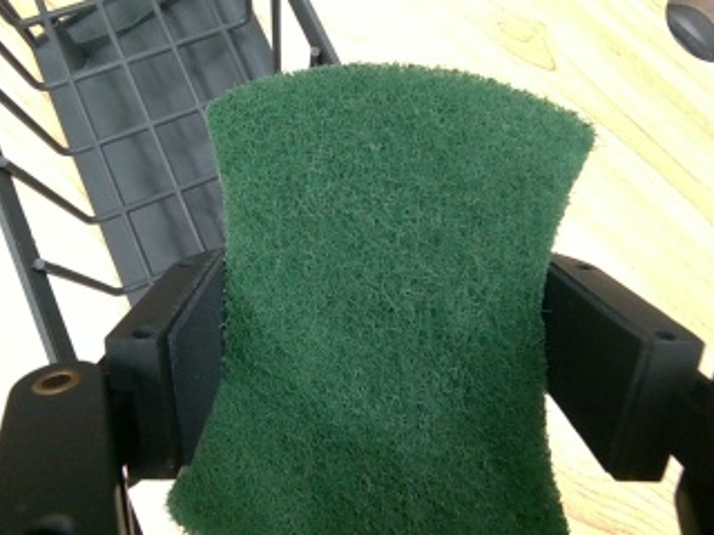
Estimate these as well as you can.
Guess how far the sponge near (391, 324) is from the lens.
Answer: Roughly 8.3 cm
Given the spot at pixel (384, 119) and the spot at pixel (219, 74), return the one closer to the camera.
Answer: The spot at pixel (384, 119)
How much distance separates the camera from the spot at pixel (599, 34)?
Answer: Roughly 26.4 cm
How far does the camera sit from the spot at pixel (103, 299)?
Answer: Roughly 20.4 cm
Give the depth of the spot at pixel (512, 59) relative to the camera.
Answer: Roughly 25.3 cm
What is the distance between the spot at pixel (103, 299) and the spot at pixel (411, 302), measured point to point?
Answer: Roughly 16.9 cm
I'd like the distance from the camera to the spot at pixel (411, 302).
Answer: Roughly 8.3 cm
